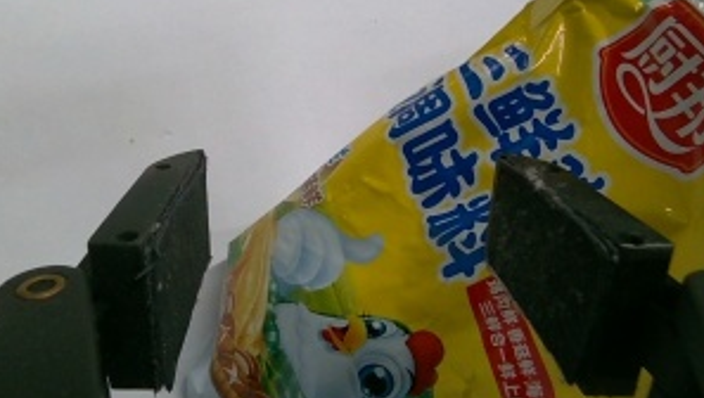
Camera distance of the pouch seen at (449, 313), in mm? 141
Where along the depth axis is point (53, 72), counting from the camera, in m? 0.204
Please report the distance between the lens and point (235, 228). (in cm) 23.6
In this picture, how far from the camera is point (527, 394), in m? 0.119
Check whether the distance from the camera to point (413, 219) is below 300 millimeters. yes
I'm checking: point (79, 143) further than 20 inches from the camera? no
